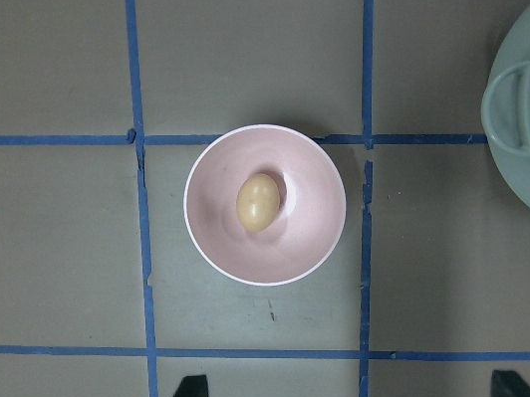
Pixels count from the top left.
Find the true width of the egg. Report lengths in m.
0.042

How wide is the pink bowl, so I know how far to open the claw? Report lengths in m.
0.147

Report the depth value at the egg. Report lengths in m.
0.445

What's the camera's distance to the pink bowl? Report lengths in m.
0.466

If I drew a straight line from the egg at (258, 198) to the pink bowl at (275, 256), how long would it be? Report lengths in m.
0.063

